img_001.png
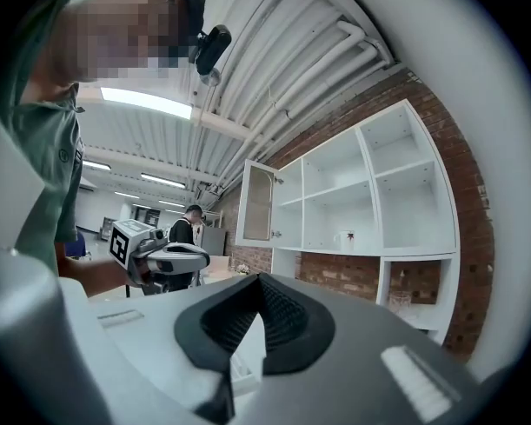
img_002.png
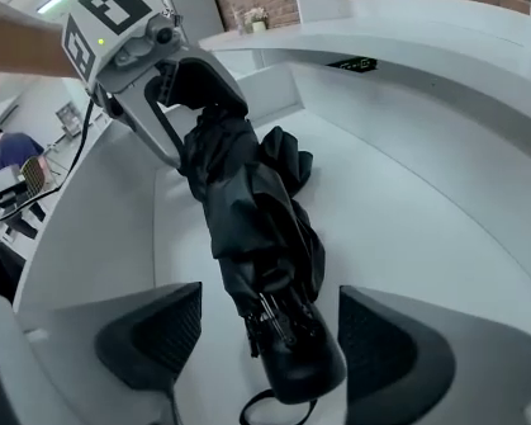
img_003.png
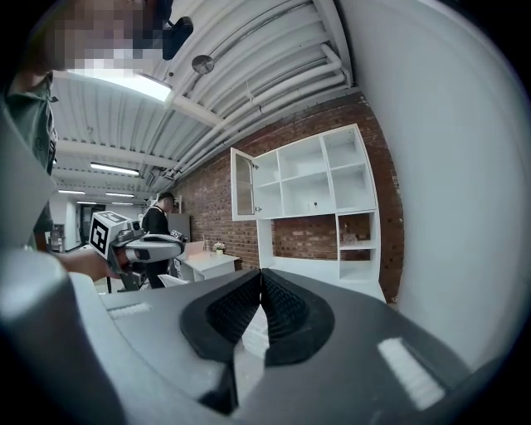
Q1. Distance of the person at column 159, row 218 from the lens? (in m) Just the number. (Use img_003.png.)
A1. 1.20

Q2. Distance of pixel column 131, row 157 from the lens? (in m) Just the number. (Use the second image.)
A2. 0.26

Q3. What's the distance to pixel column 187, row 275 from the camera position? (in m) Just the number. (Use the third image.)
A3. 1.77

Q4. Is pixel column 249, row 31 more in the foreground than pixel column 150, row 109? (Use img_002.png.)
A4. No.

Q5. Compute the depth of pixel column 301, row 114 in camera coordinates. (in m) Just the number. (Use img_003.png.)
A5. 1.30

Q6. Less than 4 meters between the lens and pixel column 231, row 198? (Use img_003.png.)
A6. Yes.

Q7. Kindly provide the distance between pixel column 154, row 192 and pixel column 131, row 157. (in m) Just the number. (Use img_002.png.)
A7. 0.07

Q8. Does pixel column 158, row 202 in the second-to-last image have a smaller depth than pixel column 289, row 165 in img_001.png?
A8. Yes.

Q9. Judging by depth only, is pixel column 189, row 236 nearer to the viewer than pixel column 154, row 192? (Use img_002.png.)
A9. Yes.

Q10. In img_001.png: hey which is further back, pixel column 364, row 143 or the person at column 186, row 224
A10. person at column 186, row 224

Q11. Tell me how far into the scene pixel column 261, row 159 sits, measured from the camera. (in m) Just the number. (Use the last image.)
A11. 1.28

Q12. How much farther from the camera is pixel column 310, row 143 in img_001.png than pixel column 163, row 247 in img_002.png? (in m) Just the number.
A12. 1.04

